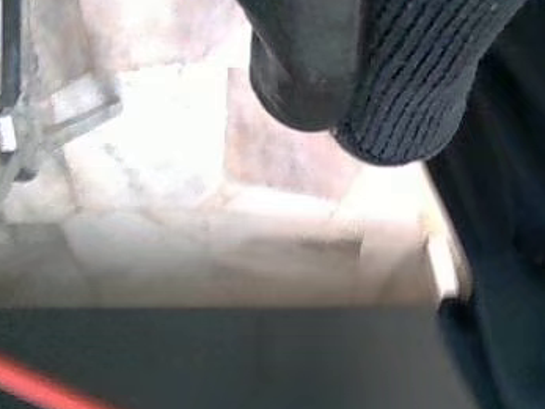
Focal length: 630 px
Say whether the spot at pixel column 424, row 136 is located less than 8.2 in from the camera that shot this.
yep
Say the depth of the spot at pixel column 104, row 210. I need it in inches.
~45.3 in
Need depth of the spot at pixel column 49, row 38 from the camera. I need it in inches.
~35.6 in
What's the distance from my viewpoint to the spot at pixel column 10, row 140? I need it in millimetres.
~644 mm
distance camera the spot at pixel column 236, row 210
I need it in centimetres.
~116.1 cm
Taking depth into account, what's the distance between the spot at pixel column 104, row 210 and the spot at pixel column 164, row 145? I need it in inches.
~7.4 in
